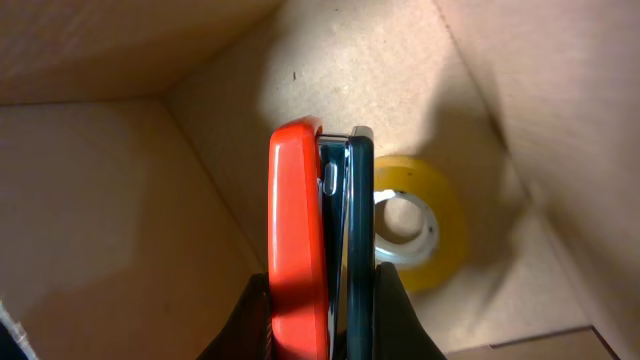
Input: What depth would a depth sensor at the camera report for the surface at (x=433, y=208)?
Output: 12.6 cm
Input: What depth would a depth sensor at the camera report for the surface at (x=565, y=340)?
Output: 13.8 cm
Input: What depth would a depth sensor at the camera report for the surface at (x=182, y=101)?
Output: 16.2 cm
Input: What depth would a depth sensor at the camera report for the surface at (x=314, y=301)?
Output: 7.1 cm
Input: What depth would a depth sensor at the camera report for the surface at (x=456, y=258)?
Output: 12.9 cm
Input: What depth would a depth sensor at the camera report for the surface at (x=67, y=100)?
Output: 11.7 cm
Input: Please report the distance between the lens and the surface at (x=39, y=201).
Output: 10.0 cm
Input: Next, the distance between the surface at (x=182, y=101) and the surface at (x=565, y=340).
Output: 20.6 cm
